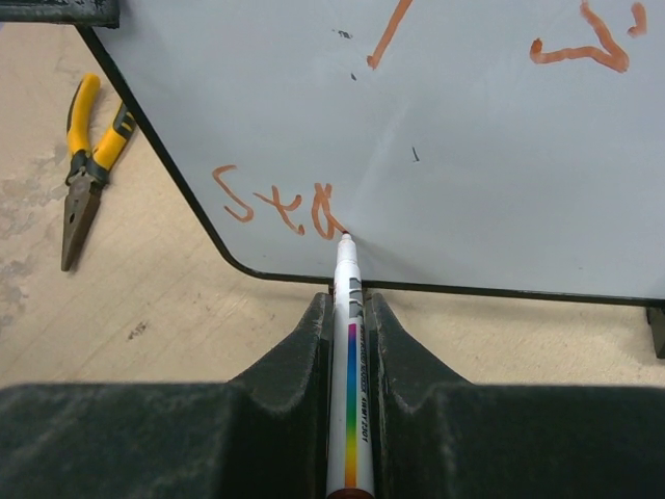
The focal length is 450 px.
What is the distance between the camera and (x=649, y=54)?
0.390 feet

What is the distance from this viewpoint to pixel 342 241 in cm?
19.6

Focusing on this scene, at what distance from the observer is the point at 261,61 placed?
146 mm

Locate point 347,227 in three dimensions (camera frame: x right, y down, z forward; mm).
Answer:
(7, -10, 203)

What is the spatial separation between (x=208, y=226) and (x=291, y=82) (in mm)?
98

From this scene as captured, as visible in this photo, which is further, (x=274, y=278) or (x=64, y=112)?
(x=64, y=112)

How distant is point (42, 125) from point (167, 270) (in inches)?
7.69

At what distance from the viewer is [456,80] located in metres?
0.137

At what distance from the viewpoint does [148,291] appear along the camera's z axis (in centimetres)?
29.2

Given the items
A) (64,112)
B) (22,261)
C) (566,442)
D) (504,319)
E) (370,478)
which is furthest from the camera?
(64,112)

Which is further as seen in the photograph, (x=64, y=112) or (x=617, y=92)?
(x=64, y=112)

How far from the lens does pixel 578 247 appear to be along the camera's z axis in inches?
7.16

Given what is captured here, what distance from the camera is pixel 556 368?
21.0 cm

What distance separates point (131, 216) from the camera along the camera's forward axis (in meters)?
0.319

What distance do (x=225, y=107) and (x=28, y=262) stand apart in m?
0.250

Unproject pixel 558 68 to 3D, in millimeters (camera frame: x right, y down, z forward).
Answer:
(66, -53, 128)

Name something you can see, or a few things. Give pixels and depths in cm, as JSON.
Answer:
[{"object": "rainbow-striped marker", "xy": [349, 364], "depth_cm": 11.5}]

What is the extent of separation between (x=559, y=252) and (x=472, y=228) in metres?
0.039
